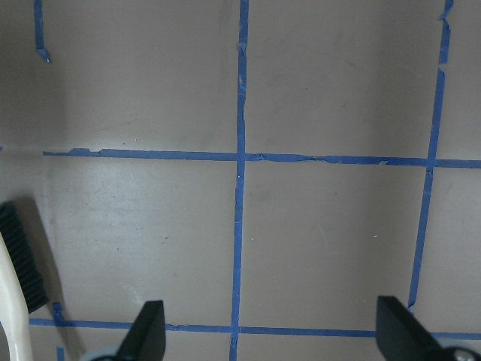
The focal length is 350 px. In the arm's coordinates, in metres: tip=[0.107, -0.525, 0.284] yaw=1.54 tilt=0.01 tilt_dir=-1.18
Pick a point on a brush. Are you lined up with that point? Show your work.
Brush: pixel (22, 291)
Going straight down, the gripper lands at: (255, 199)
Offset right in the image ≈ -0.304 m
Offset up in the image ≈ -0.113 m
Image right, in the arm's axes = (cos(yaw), sin(yaw)) = (cos(1.54), sin(1.54)) = (0.031, 1.000)
Image up, in the arm's axes = (-sin(yaw), cos(yaw)) = (-1.000, 0.031)
Move = offset right * image right + offset up * image up = -0.304 * (0.031, 1.000) + (-0.113) * (-1.000, 0.031) = (0.104, -0.308) m
New position = tip + move = (0.107, -0.525) + (0.104, -0.308) = (0.211, -0.833) m
Length of the move = sqrt(0.104^2 + (-0.308)^2) = 0.325 m
Lined up (within 0.02 m)? 0.325 >= 0.02, so no
